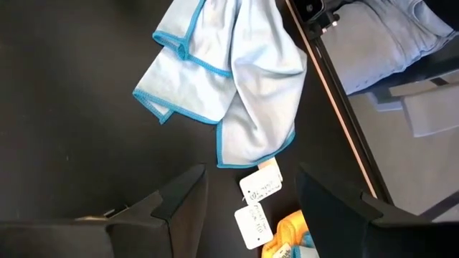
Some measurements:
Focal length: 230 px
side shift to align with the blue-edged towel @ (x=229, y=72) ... left: 0.013 meters
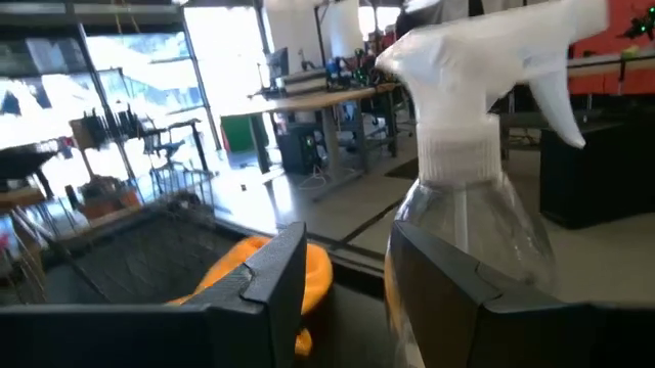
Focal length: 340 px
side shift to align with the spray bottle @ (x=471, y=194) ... right: 0.049 meters
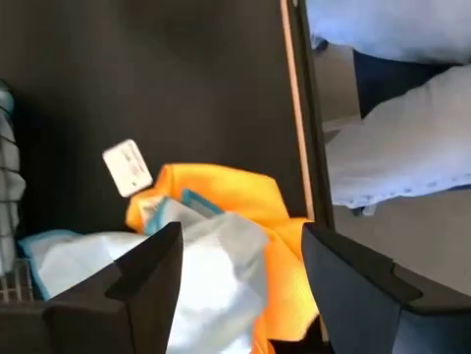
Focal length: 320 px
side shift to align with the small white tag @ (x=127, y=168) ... left: 0.099 meters
